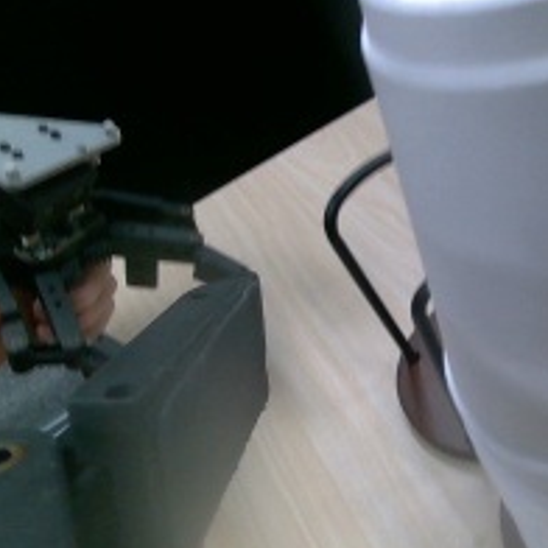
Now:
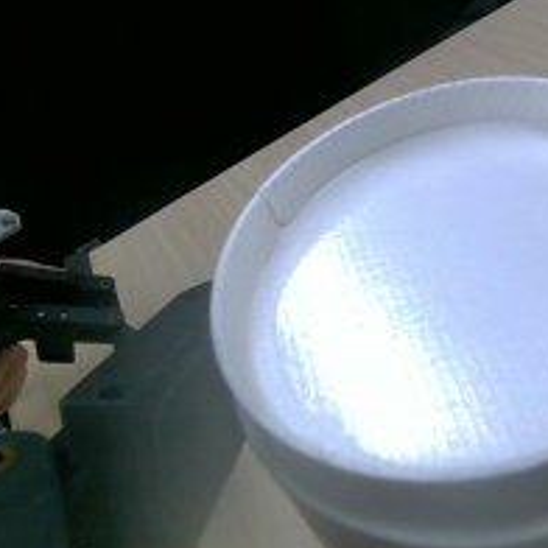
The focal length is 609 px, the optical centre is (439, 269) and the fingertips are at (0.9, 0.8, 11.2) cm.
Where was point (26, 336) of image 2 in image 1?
[119, 252]
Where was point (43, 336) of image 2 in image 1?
[133, 254]
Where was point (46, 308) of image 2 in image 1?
[136, 226]
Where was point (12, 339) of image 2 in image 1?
[108, 252]
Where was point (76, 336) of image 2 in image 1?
[162, 255]
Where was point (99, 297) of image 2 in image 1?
[180, 221]
